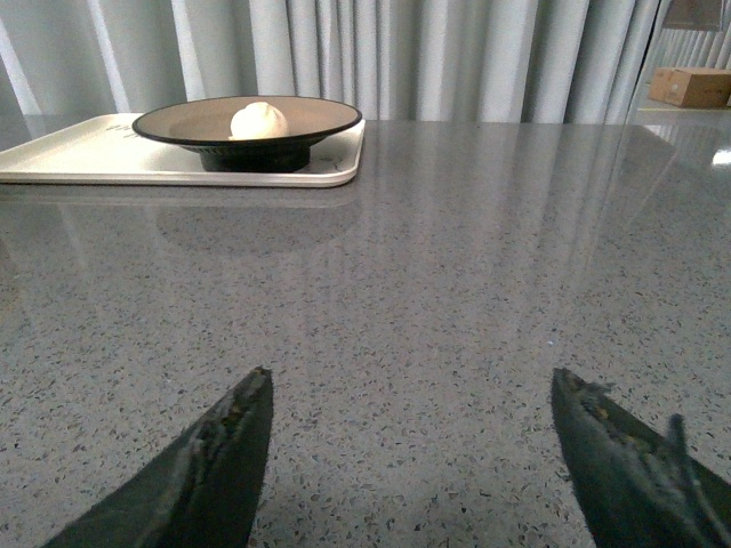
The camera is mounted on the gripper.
Measured from the camera, the spot at (619,332) is 9.4 inches away.
The range from the camera to the spot at (237,354) is 8.6 inches.
The spot at (125,322) and the spot at (237,354) sit about 2.8 inches from each other.
The nearer to the camera, of the spot at (443,513) and the spot at (128,301), is the spot at (443,513).
